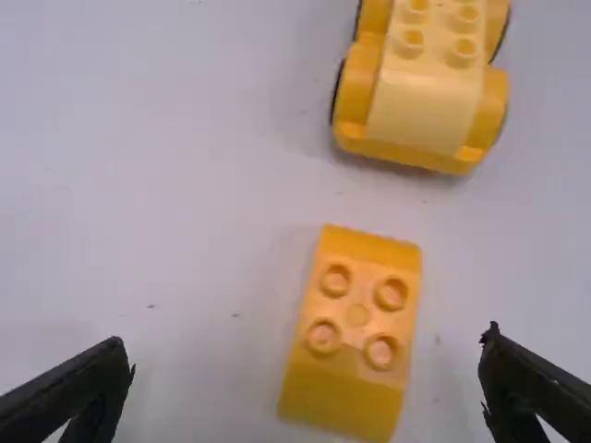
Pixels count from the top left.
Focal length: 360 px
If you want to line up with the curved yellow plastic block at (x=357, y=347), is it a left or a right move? right
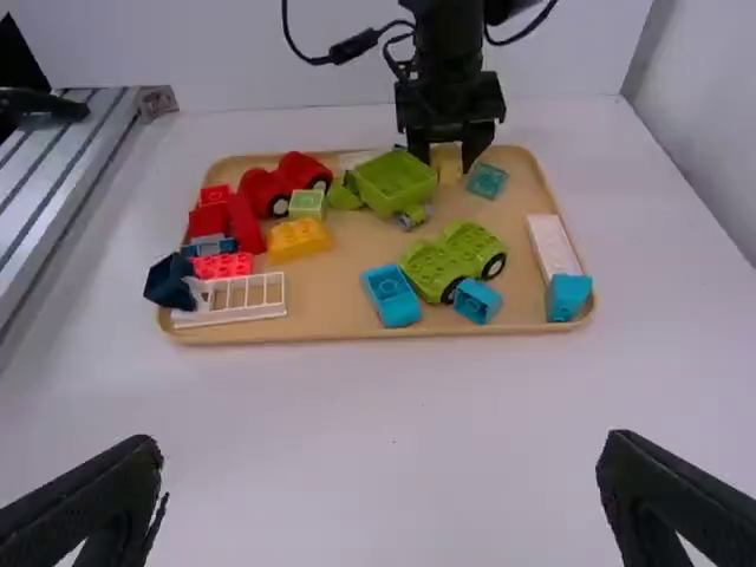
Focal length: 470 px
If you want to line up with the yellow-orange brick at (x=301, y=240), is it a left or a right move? left
